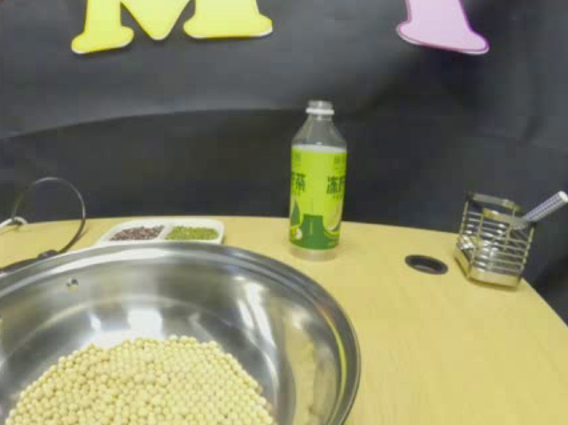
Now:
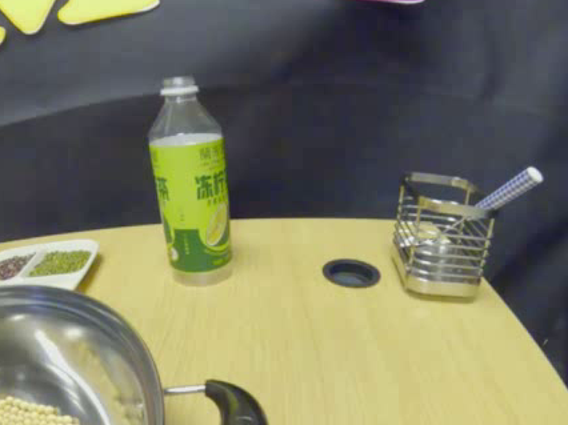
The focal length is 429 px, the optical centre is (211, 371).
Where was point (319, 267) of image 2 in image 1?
[401, 258]
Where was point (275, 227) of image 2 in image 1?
[362, 228]
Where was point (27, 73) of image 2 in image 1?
[148, 74]
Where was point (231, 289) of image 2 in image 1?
[337, 266]
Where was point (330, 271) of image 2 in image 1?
[410, 261]
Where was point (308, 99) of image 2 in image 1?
[388, 128]
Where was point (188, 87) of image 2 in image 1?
[327, 109]
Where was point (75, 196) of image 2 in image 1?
[182, 188]
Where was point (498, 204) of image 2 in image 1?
[537, 217]
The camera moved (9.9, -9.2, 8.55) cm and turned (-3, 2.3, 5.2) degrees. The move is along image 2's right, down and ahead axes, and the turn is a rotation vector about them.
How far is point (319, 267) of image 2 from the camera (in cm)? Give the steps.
In image 1: (401, 258)
Lens distortion: too large to triangulate
Depth ≈ 40.5 cm
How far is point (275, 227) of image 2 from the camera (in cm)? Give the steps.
In image 1: (362, 228)
Lens distortion: too large to triangulate
Depth ≈ 48.9 cm
